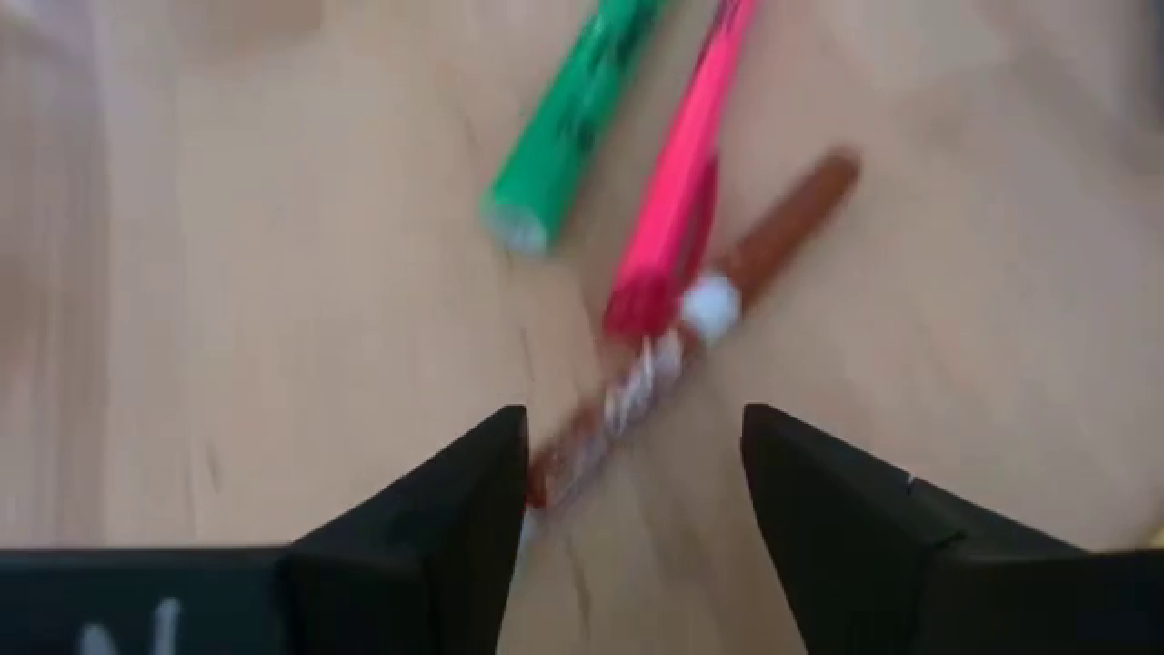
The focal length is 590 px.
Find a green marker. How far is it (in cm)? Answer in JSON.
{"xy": [573, 117], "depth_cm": 13.9}
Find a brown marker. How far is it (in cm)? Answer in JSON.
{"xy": [701, 317], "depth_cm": 12.1}
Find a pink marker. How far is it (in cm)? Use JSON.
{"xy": [682, 173], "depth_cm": 12.8}
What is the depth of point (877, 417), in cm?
11.8
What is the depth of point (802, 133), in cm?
15.0
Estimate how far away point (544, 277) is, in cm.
13.7
